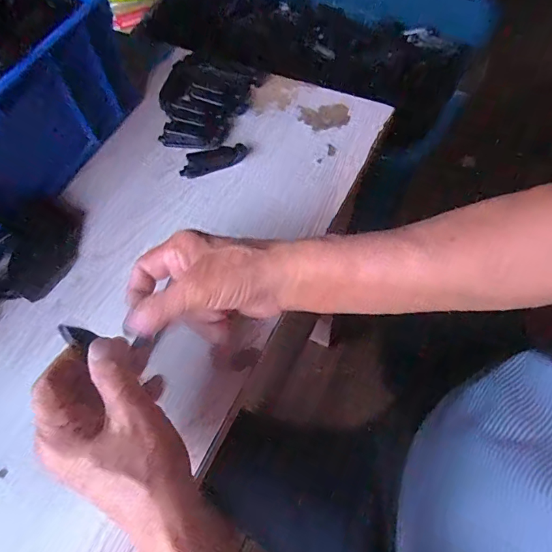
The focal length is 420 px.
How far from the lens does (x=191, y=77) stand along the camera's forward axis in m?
0.52

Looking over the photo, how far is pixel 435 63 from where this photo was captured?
784mm

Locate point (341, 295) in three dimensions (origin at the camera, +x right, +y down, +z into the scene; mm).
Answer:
(48, 14, 307)

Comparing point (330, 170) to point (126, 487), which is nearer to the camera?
point (126, 487)

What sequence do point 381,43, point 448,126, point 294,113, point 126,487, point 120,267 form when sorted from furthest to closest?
point 448,126 → point 381,43 → point 294,113 → point 120,267 → point 126,487

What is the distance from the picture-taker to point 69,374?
273 mm

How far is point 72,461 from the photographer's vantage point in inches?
9.23

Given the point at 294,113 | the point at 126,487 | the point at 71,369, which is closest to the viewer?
the point at 126,487

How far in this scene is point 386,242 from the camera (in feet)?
0.97

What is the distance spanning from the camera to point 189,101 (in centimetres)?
50.1

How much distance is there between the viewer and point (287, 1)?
0.82 meters

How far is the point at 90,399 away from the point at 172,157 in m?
0.30

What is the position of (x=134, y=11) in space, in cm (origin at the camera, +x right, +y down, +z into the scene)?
(-63.5, -118.7, 188.4)

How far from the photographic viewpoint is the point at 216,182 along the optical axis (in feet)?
1.53

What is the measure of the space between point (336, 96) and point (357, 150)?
0.09 meters

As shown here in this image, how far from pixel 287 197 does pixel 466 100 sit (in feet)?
1.92

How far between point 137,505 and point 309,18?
33.89 inches

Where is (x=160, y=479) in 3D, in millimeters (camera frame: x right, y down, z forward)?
(-65, 114, 235)

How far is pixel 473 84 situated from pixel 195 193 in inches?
25.55

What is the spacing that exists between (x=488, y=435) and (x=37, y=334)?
1.267 feet

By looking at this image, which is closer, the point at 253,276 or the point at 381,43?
the point at 253,276

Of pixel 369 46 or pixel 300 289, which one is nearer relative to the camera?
pixel 300 289

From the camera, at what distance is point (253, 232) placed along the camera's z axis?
45.1 cm
